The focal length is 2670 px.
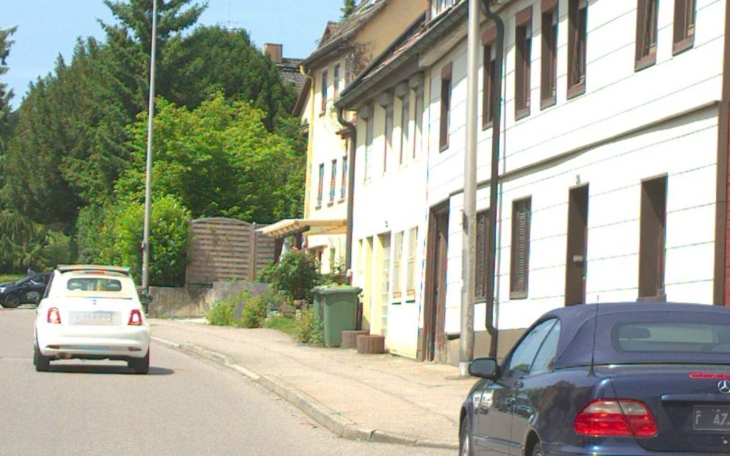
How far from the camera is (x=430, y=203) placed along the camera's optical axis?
4363cm

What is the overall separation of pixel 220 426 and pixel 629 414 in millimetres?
11721

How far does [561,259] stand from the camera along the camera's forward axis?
32.1 meters

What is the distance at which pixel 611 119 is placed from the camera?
30064mm

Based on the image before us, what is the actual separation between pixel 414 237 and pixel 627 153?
17.1m

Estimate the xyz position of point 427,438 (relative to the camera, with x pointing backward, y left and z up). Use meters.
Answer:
(-24.11, -0.56, -1.89)

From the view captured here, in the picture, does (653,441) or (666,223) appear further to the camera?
(666,223)

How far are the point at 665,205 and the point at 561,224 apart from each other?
496cm

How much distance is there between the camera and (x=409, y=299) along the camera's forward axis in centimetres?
4668

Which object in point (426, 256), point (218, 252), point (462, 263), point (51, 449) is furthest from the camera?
point (218, 252)

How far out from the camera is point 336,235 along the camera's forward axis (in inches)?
2847

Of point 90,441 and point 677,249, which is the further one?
point 677,249

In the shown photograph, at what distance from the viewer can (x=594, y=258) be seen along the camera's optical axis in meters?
30.6

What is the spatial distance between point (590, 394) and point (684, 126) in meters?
13.0

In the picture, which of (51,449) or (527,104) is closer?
(51,449)

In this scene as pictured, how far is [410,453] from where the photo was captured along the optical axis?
22.2 meters

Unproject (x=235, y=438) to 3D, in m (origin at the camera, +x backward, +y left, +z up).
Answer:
(-23.66, 1.15, -1.86)

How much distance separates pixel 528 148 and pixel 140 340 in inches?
246

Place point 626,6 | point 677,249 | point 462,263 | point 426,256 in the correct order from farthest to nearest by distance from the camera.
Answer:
point 426,256, point 462,263, point 626,6, point 677,249

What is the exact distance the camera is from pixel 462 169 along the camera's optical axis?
40.4 meters

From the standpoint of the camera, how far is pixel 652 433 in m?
13.9

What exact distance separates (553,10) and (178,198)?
1808 inches

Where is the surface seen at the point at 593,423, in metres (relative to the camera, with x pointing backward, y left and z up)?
(-14.02, -1.19, -1.02)
